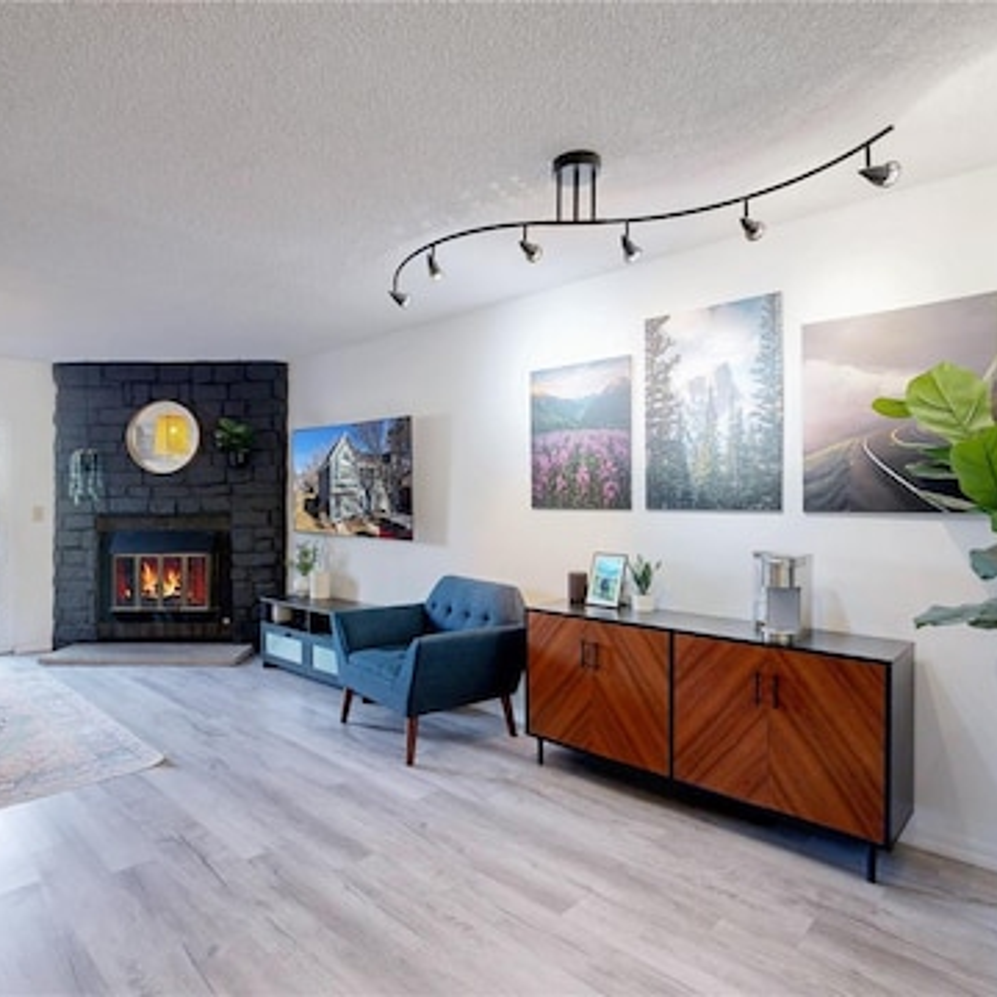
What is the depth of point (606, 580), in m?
3.530
